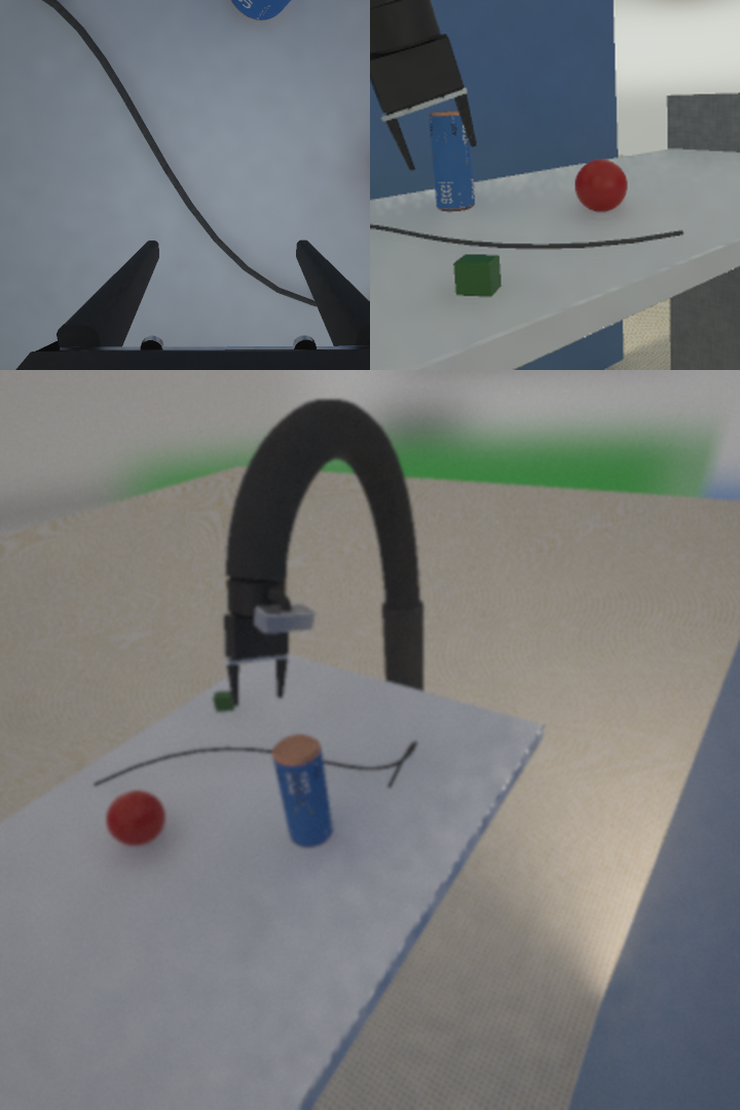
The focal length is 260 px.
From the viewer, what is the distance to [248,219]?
0.21 meters

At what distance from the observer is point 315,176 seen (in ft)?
0.71

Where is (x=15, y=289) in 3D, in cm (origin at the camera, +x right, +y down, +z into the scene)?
(-11.4, 7.3, 20.2)

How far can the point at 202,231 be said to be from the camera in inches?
8.30

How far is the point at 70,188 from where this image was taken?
19.7 cm

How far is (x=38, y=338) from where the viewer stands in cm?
20.8

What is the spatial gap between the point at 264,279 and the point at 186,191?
0.10m

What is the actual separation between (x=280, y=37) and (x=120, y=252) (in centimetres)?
21.1

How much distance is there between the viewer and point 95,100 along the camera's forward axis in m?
0.19

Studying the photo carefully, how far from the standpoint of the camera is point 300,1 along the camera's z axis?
19.5 cm

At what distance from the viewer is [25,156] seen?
191mm

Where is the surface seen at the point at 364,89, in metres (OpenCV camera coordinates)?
(0.165, -0.088, 0.210)

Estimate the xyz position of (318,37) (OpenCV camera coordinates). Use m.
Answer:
(0.113, -0.124, 0.200)

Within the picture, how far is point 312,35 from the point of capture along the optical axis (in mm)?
200
